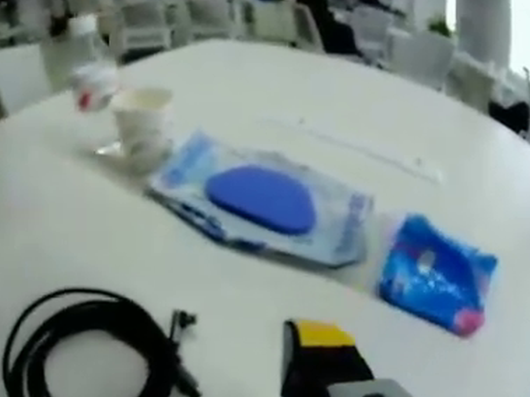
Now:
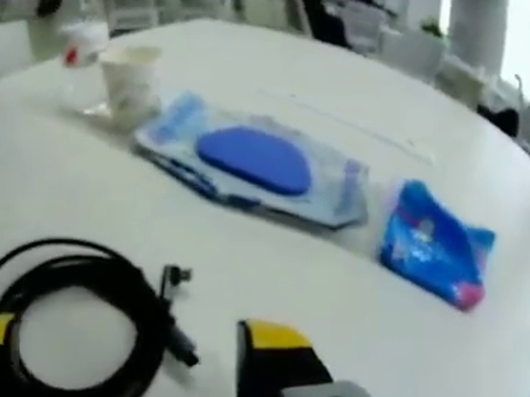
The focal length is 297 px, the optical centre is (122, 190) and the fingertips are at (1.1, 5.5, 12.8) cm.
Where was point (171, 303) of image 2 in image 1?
[178, 345]
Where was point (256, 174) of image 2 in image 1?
[262, 215]
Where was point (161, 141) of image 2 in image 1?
[172, 185]
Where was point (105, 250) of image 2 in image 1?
[120, 298]
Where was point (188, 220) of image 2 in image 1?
[196, 264]
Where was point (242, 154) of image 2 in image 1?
[250, 195]
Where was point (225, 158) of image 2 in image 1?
[233, 201]
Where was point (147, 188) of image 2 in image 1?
[159, 232]
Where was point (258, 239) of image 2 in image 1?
[261, 282]
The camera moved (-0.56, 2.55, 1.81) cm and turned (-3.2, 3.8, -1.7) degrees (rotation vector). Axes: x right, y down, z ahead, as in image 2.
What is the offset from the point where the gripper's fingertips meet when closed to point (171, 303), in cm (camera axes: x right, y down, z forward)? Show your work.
Match in image 1: (178, 345)
Lens distortion: too large to triangulate
Estimated depth ≈ 14.9 cm
Right of the camera ≈ 2.6 cm
Down from the camera ≈ 6.0 cm
Offset = (right, down, depth) - fingertips = (2.6, 6.0, 14.9) - (1.1, 5.5, 12.8) = (1.5, 0.5, 2.1) cm
Would closing now pinch that exact spot? no
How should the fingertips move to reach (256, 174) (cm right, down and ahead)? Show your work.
Match in image 1: (262, 215)
Lens distortion: too large to triangulate
Estimated depth ≈ 22.4 cm
Right of the camera ≈ 10.9 cm
Down from the camera ≈ -1.4 cm
Offset = (right, down, depth) - fingertips = (10.9, -1.4, 22.4) - (1.1, 5.5, 12.8) = (9.8, -6.9, 9.6) cm
Would closing now pinch that exact spot? no
